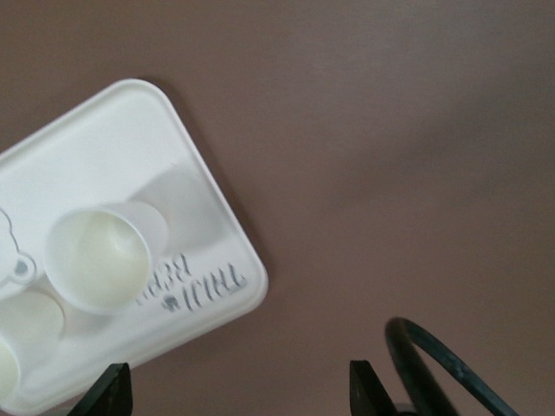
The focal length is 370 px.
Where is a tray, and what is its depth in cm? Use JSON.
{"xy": [122, 148], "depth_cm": 31.3}
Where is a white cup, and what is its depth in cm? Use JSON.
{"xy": [3, 339], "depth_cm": 26.7}
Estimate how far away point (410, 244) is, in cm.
33.0
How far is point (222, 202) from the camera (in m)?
0.32
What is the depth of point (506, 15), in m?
0.28
